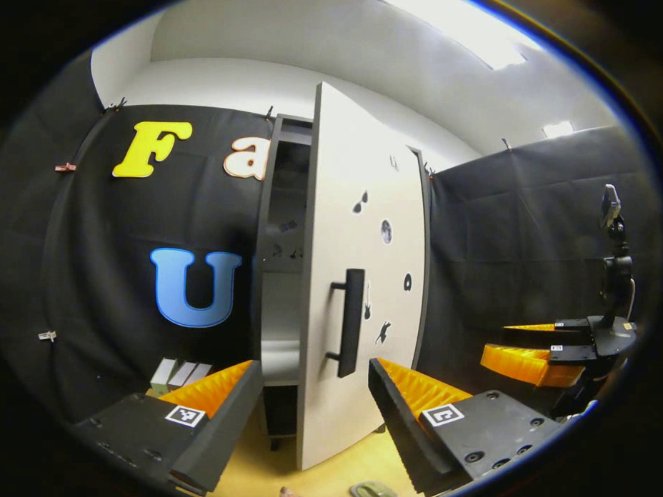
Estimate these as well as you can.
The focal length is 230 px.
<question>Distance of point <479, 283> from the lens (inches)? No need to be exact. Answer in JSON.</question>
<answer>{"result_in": 44}</answer>
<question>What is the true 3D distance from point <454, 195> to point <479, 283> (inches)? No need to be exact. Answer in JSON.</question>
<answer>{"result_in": 27}</answer>
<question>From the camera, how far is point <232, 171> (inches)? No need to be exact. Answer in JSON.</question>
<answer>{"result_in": 31}</answer>
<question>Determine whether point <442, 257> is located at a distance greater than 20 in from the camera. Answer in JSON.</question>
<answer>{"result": true}</answer>
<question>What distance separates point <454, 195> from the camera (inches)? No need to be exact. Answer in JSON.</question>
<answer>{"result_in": 55}</answer>
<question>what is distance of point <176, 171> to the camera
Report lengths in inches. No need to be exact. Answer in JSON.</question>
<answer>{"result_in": 27}</answer>
